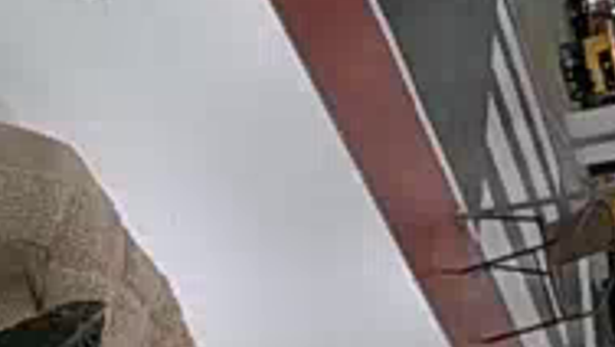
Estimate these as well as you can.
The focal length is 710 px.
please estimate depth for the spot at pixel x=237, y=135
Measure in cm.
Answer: 42.6
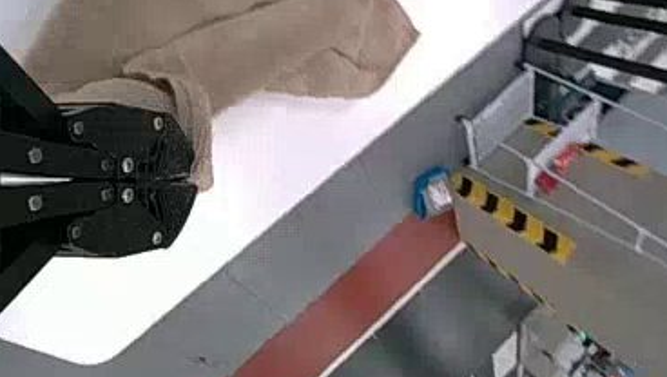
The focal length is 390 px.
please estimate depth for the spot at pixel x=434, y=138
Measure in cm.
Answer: 220.0
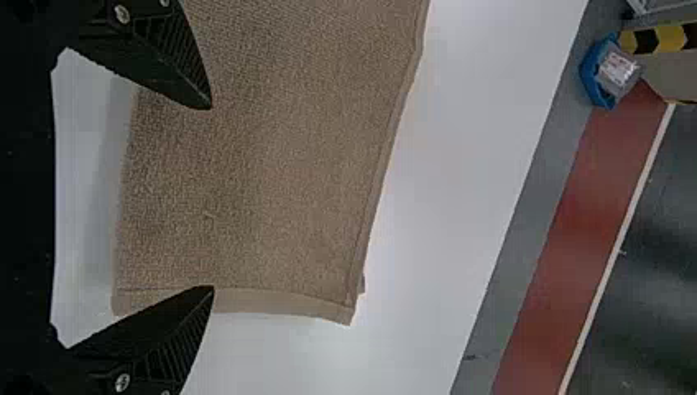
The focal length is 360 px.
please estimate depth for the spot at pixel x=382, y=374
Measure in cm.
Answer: 32.6
